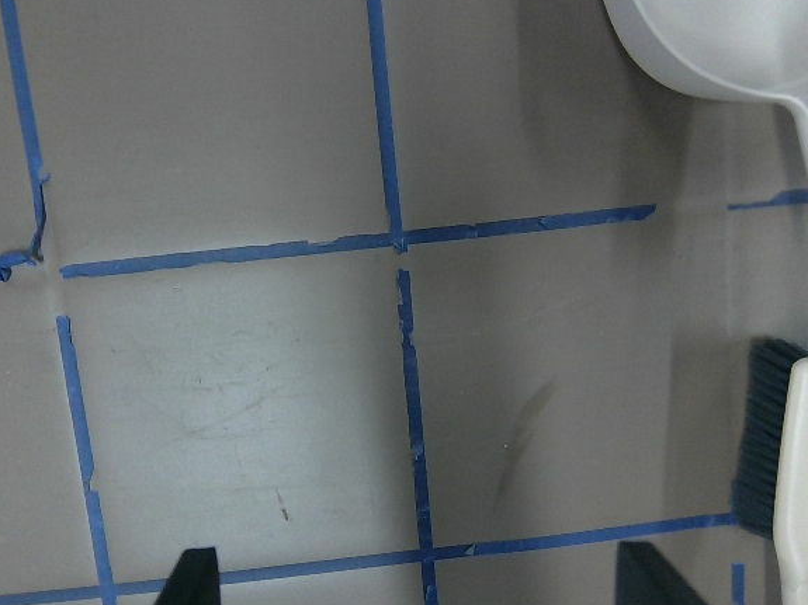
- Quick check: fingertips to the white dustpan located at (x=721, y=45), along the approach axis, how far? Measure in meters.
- 0.313 meters along the approach axis.
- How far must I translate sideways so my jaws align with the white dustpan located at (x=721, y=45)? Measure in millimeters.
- Close to 231 millimeters to the right.
